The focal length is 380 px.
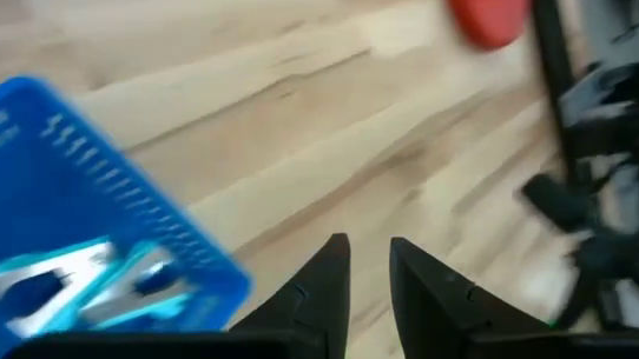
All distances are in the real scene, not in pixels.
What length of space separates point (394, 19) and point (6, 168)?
351 millimetres

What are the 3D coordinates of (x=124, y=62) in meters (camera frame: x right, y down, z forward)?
(-0.126, -0.076, 0.253)

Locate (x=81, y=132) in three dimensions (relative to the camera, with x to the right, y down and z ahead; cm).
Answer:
(-11.7, -2.3, 19.3)

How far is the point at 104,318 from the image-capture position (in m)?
0.24

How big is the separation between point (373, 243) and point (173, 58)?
0.762 feet

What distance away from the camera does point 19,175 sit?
21.8cm

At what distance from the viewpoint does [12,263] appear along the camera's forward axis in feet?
0.72

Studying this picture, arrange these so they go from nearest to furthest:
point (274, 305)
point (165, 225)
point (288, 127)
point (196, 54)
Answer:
point (274, 305), point (165, 225), point (196, 54), point (288, 127)

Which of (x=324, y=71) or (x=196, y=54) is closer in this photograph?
(x=196, y=54)

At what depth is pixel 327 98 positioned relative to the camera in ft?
1.12

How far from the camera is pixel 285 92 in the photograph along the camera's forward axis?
31.7 cm

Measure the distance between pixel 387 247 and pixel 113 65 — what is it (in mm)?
275

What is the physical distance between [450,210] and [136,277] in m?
0.34

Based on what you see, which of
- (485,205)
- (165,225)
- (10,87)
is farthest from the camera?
(485,205)

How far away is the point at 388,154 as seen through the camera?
0.38 metres

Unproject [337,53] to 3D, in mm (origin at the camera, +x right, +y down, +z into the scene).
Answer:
(17, -116, 352)

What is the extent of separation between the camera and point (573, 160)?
0.61 m

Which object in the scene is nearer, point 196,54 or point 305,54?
point 196,54

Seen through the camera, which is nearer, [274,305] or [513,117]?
[274,305]

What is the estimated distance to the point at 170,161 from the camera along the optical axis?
26.7 cm

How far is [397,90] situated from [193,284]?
10.76 inches

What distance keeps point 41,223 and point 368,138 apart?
10.28 inches

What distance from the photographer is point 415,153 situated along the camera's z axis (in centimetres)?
40.9
